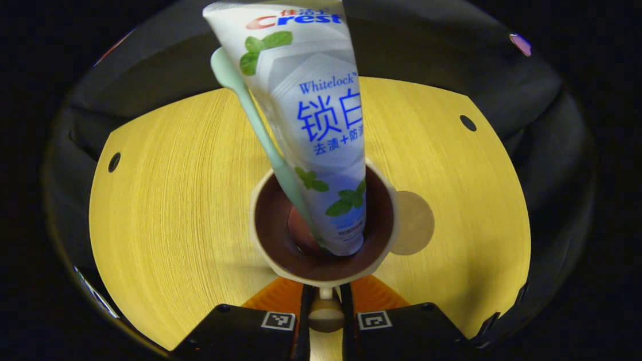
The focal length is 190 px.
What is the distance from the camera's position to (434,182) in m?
0.315

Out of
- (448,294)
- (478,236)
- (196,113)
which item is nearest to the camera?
(448,294)

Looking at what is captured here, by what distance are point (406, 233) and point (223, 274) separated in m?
0.309

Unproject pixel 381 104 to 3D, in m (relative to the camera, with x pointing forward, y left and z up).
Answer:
(0.385, -0.140, 0.206)

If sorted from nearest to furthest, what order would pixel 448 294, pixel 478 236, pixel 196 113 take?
pixel 448 294 < pixel 478 236 < pixel 196 113

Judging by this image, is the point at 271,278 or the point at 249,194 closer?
the point at 271,278

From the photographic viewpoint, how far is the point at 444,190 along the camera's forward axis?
31.1 cm

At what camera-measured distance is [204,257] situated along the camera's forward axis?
0.228 meters

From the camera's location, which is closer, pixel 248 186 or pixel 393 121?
pixel 248 186

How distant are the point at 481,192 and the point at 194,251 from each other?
61.2cm

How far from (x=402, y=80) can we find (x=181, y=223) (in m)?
0.588

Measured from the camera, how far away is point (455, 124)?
39.5 centimetres

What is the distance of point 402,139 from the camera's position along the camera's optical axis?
13.88 inches

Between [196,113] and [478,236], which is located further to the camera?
[196,113]

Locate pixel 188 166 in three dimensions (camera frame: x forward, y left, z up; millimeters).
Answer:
(290, 260, 36)

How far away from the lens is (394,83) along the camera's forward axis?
0.394 m

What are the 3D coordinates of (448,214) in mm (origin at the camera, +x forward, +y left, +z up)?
(292, -249, -72)

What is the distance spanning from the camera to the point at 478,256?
25.4cm

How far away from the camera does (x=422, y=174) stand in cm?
32.1

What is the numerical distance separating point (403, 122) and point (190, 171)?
461 millimetres

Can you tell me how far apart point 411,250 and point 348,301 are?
0.768ft

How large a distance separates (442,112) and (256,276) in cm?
60.7

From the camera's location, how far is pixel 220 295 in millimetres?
205
